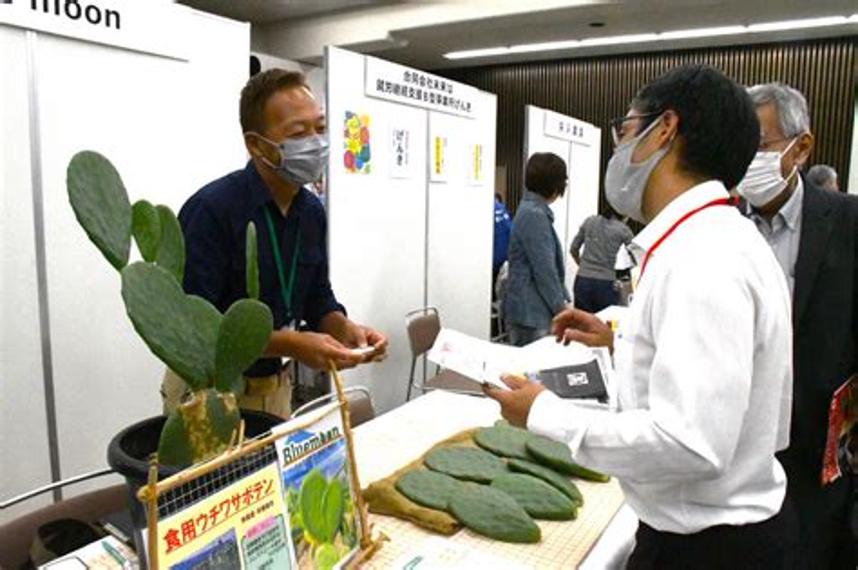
What is the Euclidean distance between the red lanyard located at (677, 223) and the white face mask located at (630, 176)?
The distance is about 0.16 m.
If you stretched a string from the white display panel located at (377, 227) straight to the product brochure located at (527, 362), how long would it be?
Around 1.44 m, point to point.
camera distance: the surface at (37, 256) less than the green lanyard located at (279, 265)? Answer yes or no.
No
How far are the black folder located at (574, 380) and the green lanyard located at (279, 265) from each other?
Around 0.74 m.
does the black folder located at (574, 380) exceed 0.9 m in distance from the camera
Answer yes or no.
Yes
I'd like the distance from the camera to the red lanyard located at (677, 223).
I'd estimate 1.38 m.
Judging from the image, how far is the surface at (196, 422) from the surface at (37, 256)?
I'd say 1.32 m.
how far between the surface at (122, 122) and the surface at (455, 169)
Roughly 1.77 m.
